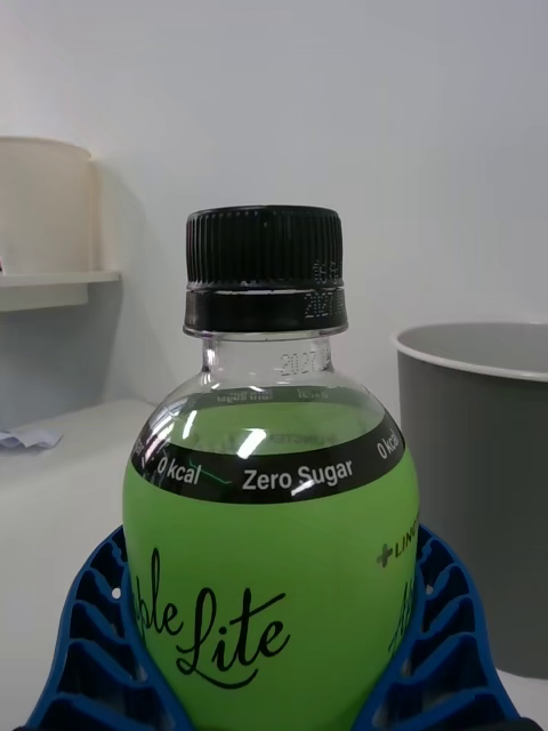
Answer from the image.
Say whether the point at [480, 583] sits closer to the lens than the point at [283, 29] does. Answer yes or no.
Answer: yes
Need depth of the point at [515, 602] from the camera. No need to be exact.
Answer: It's about 0.30 m away.
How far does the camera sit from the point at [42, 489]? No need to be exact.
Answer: 0.59 m, roughly.
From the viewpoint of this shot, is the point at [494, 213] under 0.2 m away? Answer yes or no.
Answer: no
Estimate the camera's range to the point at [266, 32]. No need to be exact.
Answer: It's roughly 0.54 m from the lens.
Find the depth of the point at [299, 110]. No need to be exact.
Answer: I'd say 0.53 m.
